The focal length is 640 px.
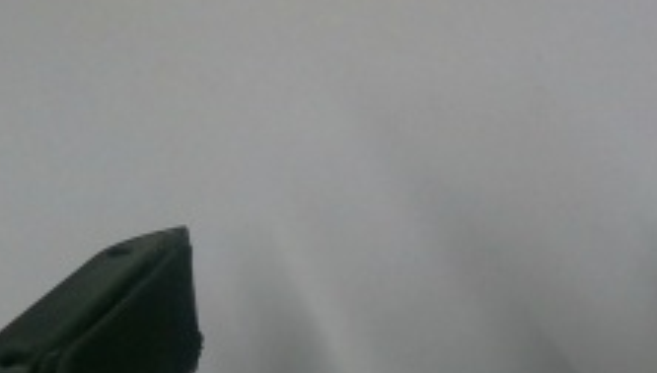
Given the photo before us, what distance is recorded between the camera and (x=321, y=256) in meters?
0.144

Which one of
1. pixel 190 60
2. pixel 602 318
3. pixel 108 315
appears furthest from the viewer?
pixel 190 60

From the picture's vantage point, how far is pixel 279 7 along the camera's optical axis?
7.48 inches

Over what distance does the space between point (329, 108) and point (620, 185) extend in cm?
7.4

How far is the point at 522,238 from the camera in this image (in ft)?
0.462

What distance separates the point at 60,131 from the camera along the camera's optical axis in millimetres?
172

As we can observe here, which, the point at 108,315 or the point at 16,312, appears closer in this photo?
the point at 108,315

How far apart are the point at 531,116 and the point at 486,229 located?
0.035 m

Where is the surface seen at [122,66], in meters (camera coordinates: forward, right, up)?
(0.183, -0.055, 0.032)

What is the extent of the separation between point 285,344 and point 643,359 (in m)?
0.074

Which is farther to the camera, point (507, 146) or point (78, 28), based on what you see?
point (78, 28)

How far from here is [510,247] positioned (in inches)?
5.51

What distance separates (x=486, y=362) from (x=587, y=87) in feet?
0.262

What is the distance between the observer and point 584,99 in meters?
0.160

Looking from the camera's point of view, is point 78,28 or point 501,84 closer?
point 501,84

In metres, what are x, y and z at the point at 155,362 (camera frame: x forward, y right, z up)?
(0.081, -0.021, -0.022)

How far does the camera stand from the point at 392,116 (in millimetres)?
164

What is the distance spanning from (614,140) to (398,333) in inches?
2.87

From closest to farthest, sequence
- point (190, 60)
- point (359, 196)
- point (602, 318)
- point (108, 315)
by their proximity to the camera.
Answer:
point (108, 315)
point (602, 318)
point (359, 196)
point (190, 60)

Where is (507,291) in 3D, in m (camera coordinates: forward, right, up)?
(0.134, 0.039, -0.023)

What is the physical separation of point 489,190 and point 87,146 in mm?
100

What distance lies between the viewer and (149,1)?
0.197m

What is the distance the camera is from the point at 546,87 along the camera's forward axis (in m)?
0.164
